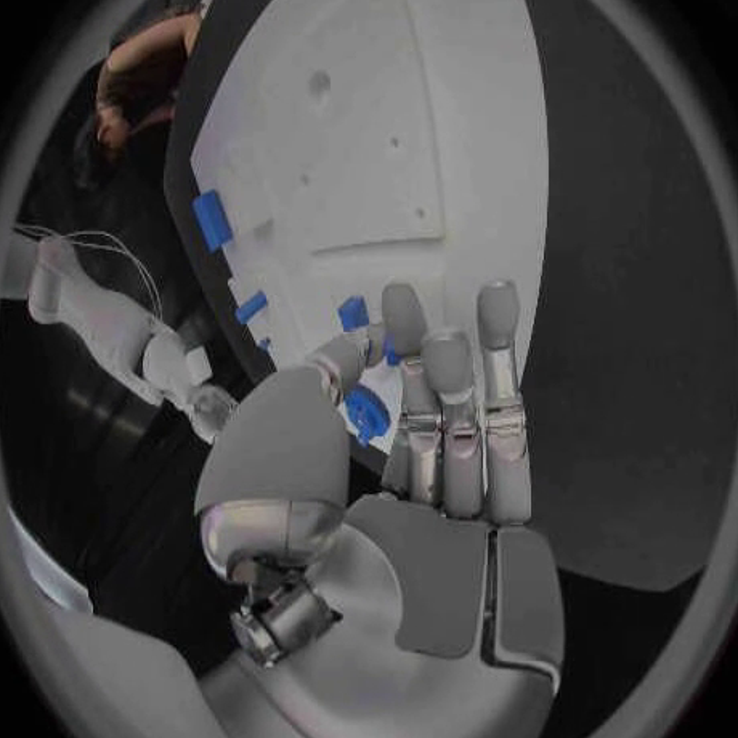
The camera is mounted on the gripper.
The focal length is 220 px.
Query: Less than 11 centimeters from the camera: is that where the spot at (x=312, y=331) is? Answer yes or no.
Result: no
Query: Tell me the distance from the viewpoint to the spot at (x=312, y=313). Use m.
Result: 0.212 meters
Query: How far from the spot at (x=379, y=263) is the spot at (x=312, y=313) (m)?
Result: 0.101 meters
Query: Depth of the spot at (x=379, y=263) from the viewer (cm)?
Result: 13.4 centimeters
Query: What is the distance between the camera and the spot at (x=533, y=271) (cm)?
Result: 8.1 centimeters
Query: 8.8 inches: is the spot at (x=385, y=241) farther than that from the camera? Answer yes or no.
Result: no
